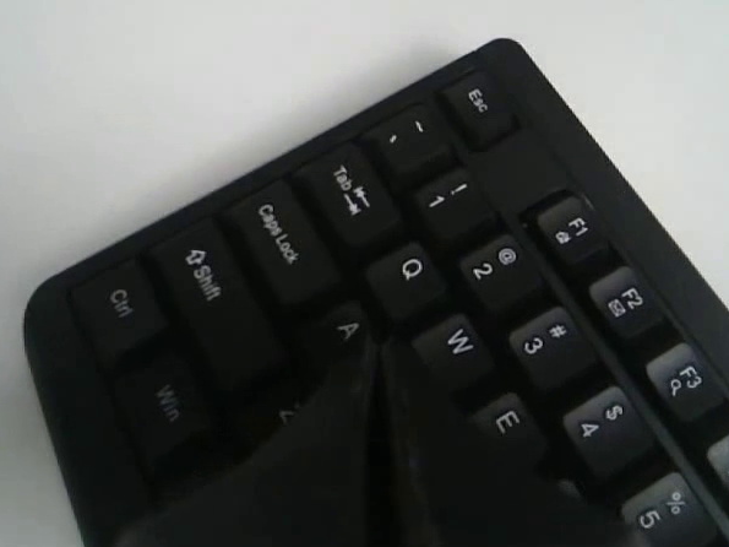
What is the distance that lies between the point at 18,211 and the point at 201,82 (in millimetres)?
58

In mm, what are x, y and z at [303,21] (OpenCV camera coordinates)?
(-18, -73, 173)

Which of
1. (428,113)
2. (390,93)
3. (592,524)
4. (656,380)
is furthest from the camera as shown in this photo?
(390,93)

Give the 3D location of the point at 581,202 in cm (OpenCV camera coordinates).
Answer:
(5.0, -1.6, 13.7)

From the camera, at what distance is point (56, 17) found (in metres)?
0.174

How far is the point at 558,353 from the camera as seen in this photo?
0.128 meters

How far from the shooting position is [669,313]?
0.131 m

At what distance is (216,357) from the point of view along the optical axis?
0.430 feet

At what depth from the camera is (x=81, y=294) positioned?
0.138 metres

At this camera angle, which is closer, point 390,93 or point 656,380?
point 656,380

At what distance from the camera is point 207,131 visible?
0.537ft

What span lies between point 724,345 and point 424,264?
0.065 m

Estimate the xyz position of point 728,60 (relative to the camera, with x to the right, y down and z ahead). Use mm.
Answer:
(102, -60, 167)

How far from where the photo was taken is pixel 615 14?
17.2 cm

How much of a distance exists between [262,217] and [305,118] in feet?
0.132

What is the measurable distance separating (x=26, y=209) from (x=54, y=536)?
0.262 ft

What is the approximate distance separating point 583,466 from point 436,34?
0.119 m

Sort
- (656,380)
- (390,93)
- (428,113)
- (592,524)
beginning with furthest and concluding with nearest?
(390,93)
(428,113)
(656,380)
(592,524)

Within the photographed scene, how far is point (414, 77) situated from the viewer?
0.167 meters

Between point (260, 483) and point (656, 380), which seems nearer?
point (260, 483)

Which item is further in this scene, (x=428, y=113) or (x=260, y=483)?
(x=428, y=113)

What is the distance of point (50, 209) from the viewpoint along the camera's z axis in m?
0.158

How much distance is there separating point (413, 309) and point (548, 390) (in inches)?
1.27
